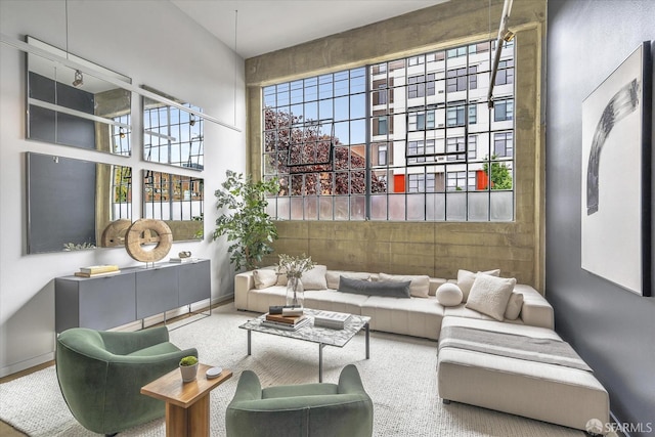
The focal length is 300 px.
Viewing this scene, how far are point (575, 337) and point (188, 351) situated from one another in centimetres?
351

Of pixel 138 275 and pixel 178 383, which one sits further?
pixel 138 275

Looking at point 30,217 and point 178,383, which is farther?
point 30,217

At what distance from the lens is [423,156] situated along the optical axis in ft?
15.7

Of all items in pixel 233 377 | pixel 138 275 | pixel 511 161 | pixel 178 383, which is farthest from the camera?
pixel 511 161

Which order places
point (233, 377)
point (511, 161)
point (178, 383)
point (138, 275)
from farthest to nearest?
point (511, 161)
point (138, 275)
point (233, 377)
point (178, 383)

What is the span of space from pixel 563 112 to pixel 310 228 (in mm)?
3962

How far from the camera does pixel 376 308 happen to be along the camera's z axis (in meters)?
3.87

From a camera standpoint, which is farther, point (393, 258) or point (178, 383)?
point (393, 258)

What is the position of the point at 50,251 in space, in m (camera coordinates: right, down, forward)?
(-2.89, 0.34, 3.12)

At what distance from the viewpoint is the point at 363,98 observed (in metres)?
5.32

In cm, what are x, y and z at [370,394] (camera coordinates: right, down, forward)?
(37, 149, 252)

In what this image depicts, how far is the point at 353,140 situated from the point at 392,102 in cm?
91

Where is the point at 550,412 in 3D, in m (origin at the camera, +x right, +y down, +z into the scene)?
(1.58, 1.38, 2.11)

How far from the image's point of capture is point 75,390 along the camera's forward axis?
186 centimetres

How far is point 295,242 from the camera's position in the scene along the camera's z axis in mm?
5719

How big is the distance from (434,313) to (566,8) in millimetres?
3644

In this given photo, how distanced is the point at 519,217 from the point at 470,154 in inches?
45.9

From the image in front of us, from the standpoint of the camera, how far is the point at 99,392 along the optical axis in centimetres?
185

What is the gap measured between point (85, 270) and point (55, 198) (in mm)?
829

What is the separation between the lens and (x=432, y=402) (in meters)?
2.42

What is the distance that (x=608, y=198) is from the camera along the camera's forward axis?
2156 mm

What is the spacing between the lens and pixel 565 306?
10.6ft
